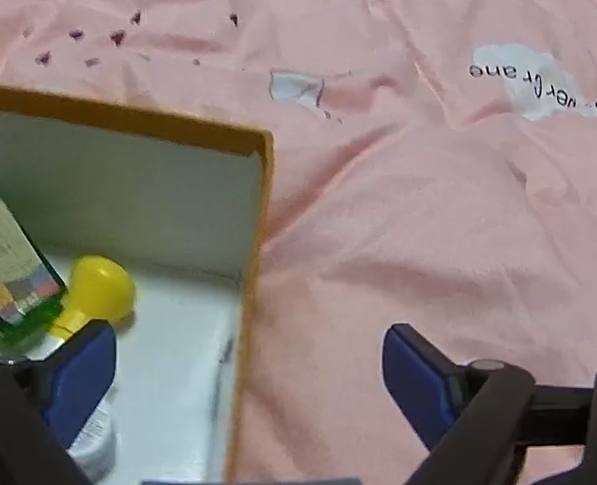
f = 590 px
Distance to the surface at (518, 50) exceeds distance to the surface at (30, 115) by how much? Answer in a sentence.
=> The camera's distance to the surface at (518, 50) is greater than its distance to the surface at (30, 115) by 29.8 cm.
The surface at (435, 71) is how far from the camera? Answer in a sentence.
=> Relative to the camera, the surface at (435, 71) sits at a depth of 52.5 cm.
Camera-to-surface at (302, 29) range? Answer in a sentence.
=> In camera coordinates, the surface at (302, 29) has a depth of 50.2 cm.
